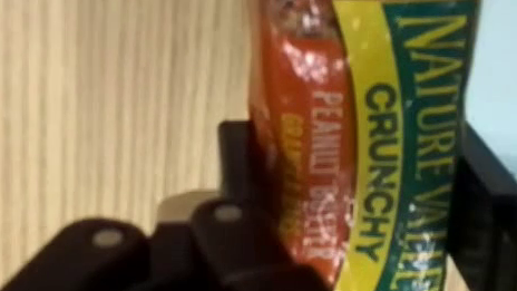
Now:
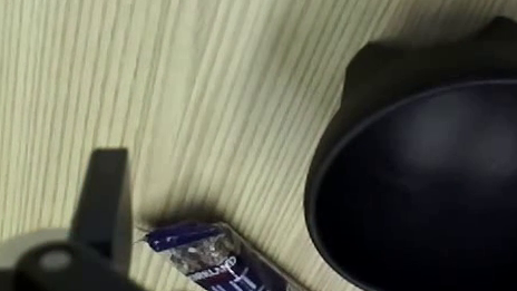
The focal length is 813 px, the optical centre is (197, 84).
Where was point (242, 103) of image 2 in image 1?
out of view
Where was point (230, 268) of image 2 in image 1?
out of view
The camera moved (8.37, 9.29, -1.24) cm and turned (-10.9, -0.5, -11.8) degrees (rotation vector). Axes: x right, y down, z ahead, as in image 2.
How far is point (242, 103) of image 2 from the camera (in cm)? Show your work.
Match in image 1: out of view, so can't triangulate
Depth by eye ≈ 35.0 cm
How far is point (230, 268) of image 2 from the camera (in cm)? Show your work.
Match in image 1: out of view, so can't triangulate
Depth by eye ≈ 38.5 cm
